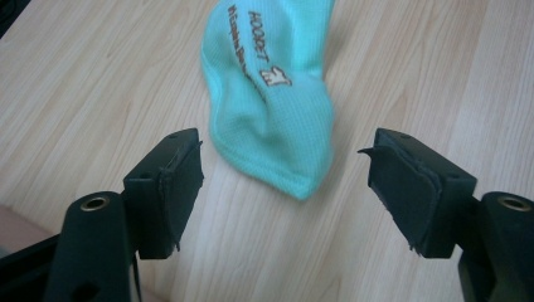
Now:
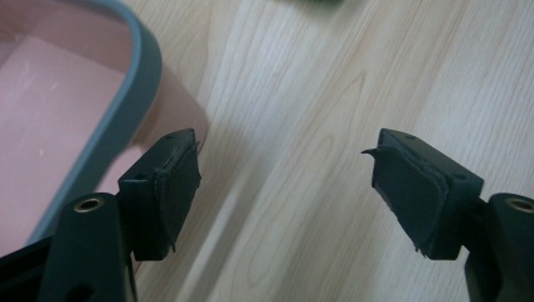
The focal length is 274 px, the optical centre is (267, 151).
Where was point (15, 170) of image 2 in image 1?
out of view
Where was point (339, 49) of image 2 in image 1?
[312, 243]
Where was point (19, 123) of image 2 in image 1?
out of view
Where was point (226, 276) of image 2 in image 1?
out of view
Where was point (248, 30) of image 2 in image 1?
[220, 214]
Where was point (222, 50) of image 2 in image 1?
[195, 237]
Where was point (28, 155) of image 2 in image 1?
out of view
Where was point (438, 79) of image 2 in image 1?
[415, 286]
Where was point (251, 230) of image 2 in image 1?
out of view
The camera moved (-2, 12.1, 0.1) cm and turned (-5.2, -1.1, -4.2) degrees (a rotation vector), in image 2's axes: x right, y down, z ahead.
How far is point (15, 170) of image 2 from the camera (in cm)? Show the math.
Same point in image 1: out of view, so can't triangulate
Depth by eye ~ 22.5 cm
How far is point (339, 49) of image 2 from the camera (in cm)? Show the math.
Same point in image 1: (312, 243)
Lens distortion: small
With the camera's turn undone = (312, 243) rotated by (5.2, 1.1, 4.2) degrees = (310, 219)
Parallax in y = 219 - 49 = 170 px
Pixels from centre = 219 - 151 = 68 px
Depth = (focal length * move down - pixels from centre * move ahead) / parallax = (274 * 12.1 - 68 * 0.1) / 170 = (3315.4 - 6.8) / 170 = 3308.6 / 170 = 19.5 cm
